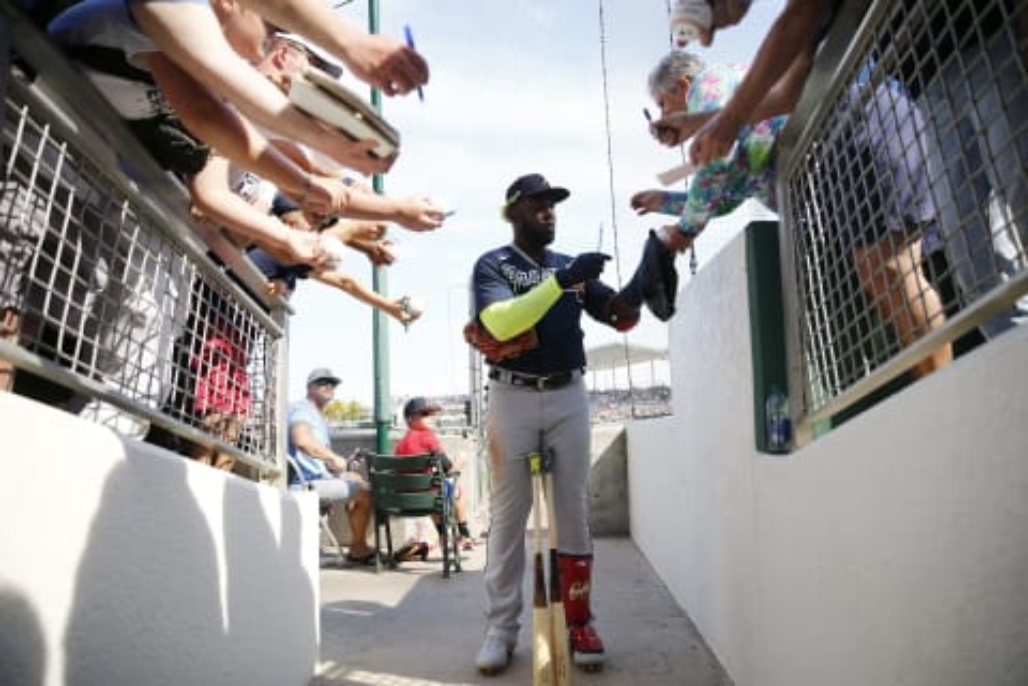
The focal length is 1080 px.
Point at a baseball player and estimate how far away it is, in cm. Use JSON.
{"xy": [538, 406], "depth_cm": 416.3}
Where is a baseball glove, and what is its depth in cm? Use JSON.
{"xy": [497, 346], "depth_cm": 411.6}
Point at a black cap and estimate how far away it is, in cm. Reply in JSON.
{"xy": [534, 189], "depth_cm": 431.4}
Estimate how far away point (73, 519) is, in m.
2.420
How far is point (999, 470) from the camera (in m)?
2.080
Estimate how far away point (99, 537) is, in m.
2.491
